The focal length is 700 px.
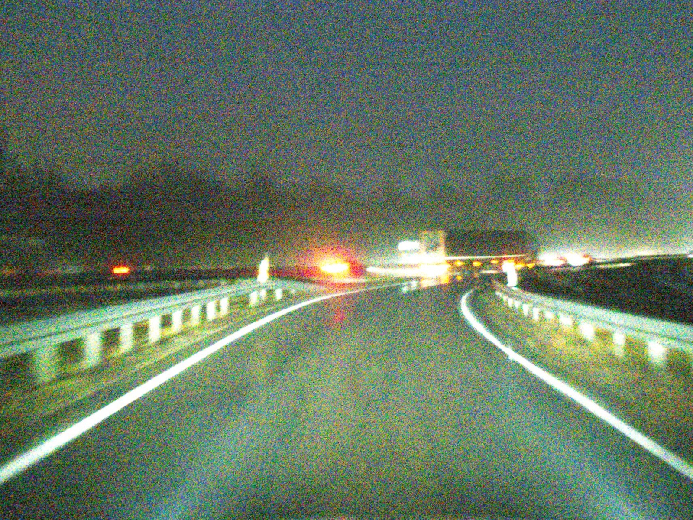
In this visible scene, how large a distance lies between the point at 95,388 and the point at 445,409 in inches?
157

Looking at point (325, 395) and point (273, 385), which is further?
point (273, 385)

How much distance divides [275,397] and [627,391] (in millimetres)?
4073

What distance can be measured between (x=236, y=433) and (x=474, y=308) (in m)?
14.6

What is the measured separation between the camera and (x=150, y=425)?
6379 millimetres

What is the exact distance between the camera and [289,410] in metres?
7.00

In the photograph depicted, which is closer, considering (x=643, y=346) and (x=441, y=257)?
(x=643, y=346)

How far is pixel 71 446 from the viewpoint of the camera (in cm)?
590

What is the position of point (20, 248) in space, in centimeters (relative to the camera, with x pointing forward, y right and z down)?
(5768, -2636, -89)

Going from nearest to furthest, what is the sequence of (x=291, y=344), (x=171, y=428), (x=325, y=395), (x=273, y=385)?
(x=171, y=428) < (x=325, y=395) < (x=273, y=385) < (x=291, y=344)

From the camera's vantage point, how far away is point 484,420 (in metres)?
6.63

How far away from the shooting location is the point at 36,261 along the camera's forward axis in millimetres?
58470

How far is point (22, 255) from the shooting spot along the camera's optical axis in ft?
189

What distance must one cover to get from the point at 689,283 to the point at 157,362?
86.7 ft

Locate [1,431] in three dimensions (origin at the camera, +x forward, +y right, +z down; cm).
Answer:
(614, -296, 140)

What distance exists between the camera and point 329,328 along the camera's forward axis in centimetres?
1423

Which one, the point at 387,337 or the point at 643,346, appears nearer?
the point at 643,346

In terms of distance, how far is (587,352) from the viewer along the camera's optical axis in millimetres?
10069

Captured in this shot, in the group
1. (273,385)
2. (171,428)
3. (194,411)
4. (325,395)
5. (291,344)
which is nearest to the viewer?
(171,428)

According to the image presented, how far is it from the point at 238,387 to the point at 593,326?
23.9 ft

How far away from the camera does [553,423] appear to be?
21.6 ft

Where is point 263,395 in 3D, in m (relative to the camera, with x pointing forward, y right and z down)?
(7.71, -0.91, 1.41)

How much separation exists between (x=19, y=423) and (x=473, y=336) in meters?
9.19
